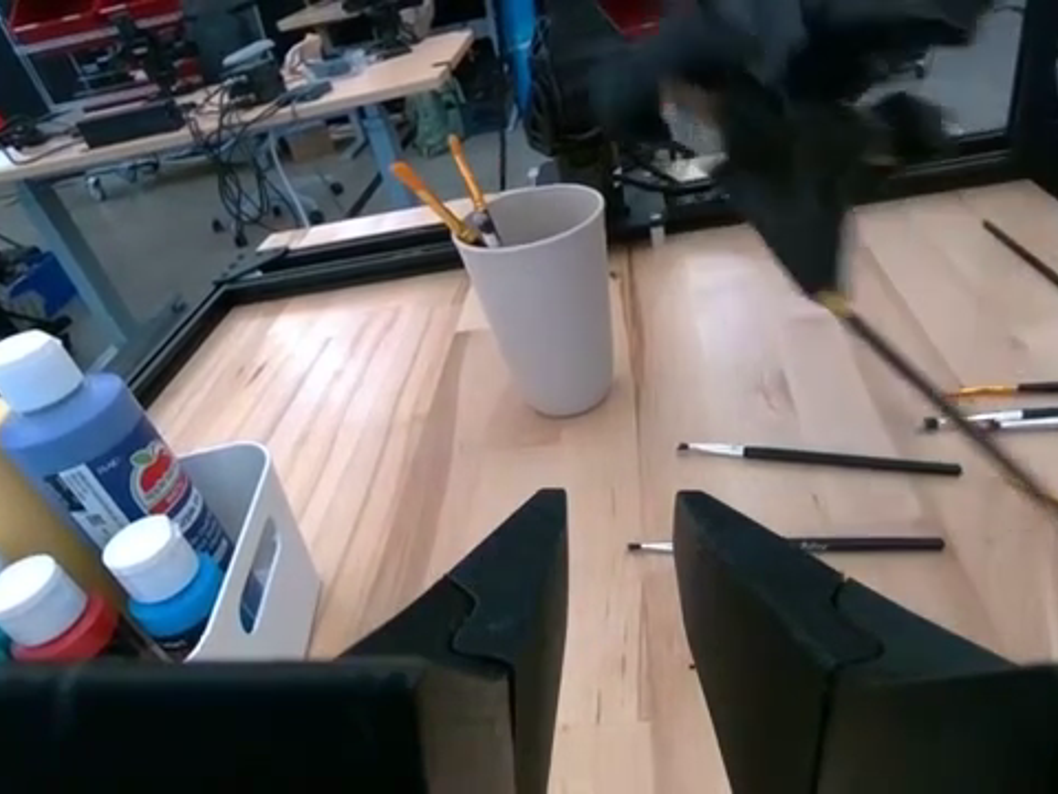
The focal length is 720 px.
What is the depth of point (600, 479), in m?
0.392
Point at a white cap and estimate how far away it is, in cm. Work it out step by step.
Location: (27, 365)
Edge pixels: (7, 339), (54, 403)
Apparent span = √((54 - 7)² + (403 - 339)²) = 79 px
Real span ≈ 3.0 cm
Depth = focal length × real span / apparent span = 720 × 3.0 / 79 = 27.3 cm
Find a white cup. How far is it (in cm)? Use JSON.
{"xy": [541, 276], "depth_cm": 36.4}
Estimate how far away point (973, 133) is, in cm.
61.7
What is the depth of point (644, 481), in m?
0.384
